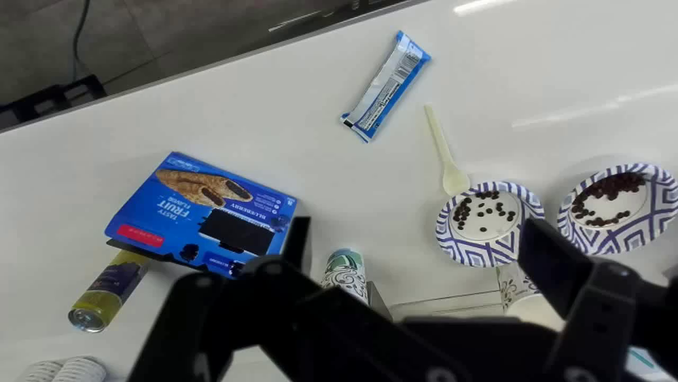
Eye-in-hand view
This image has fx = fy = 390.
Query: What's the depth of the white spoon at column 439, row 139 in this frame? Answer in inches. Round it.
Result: Looks like 21 inches.
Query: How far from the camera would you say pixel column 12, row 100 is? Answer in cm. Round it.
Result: About 158 centimeters from the camera.
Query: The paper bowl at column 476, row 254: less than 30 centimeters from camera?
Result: No
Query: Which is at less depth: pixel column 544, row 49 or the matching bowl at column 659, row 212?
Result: Pixel column 544, row 49.
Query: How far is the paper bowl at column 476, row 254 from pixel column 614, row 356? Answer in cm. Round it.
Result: My estimate is 55 centimeters.
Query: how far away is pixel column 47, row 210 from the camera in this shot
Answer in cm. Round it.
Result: About 66 centimeters.
